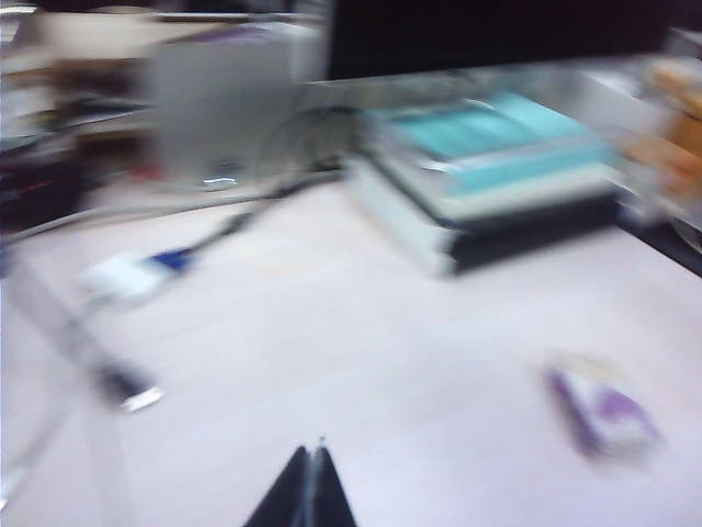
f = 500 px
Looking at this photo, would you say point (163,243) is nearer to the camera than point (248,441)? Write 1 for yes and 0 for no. 0
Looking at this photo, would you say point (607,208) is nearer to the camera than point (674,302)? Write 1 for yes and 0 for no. 0
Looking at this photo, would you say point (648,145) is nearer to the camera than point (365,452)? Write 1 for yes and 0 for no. 0
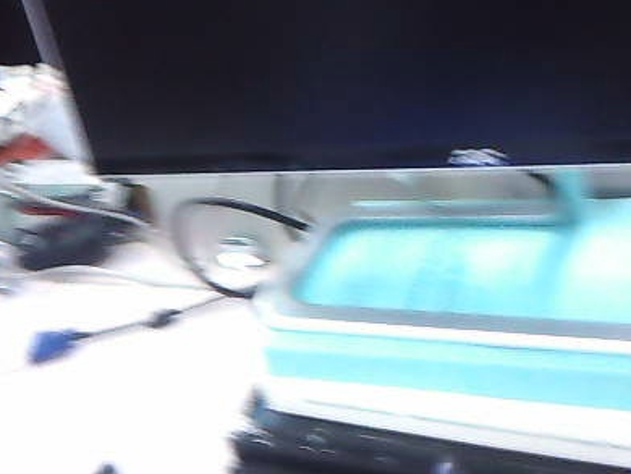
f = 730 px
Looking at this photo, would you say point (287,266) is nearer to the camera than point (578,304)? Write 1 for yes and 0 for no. 0
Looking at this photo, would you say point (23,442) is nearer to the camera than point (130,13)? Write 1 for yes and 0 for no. 0
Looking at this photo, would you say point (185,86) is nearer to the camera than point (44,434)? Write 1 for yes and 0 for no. 1
